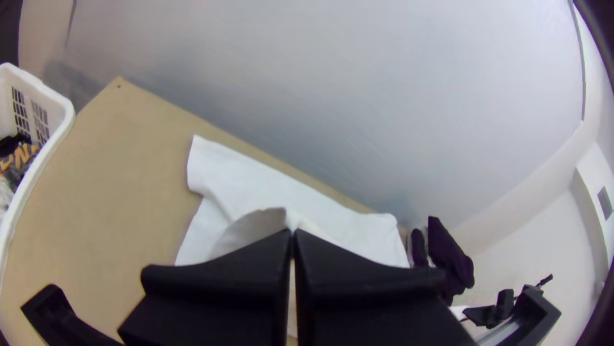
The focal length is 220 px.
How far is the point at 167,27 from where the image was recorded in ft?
1.17

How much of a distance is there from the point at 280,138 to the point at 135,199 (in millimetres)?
417

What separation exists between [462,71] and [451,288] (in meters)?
0.64

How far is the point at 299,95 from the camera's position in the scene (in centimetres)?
50.0

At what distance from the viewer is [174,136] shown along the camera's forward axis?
0.34 metres

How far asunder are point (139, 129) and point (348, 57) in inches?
17.11

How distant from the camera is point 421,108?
0.49 meters

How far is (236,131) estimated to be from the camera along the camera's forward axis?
22.90 inches

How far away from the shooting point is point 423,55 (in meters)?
0.38

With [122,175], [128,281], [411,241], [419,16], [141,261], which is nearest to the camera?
[128,281]

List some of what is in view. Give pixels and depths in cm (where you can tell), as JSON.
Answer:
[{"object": "white cloth", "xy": [256, 179], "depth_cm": 40.8}, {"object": "white basket", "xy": [54, 105]}]

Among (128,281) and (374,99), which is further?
(374,99)

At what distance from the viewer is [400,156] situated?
621 mm

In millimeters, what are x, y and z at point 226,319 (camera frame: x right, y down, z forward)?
(-13, 28, 36)

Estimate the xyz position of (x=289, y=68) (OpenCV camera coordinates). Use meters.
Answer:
(-0.005, -0.240, 0.449)

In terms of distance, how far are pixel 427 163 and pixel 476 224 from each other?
79.8 cm

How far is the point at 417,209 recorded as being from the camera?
2.723 ft

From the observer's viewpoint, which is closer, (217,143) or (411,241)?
(217,143)
